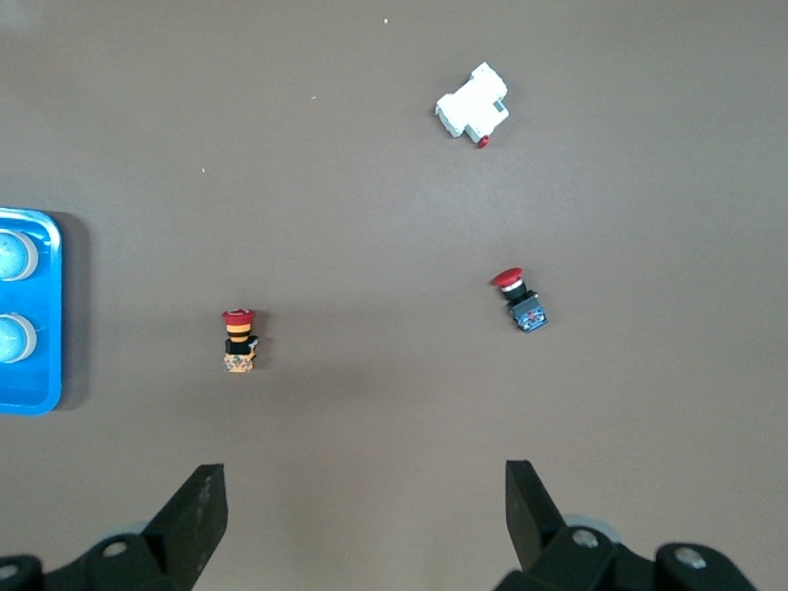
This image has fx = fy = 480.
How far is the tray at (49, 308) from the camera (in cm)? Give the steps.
Actual size ≈ 25.9 cm
Opposite edges: (31, 211), (31, 415)
Apparent size = 415 - 211 = 204 px
Distance = focal length * actual size / apparent size = 480 * 25.9 / 204 = 60.9 cm
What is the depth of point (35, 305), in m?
0.626
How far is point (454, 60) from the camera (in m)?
0.584
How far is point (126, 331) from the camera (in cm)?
63.0
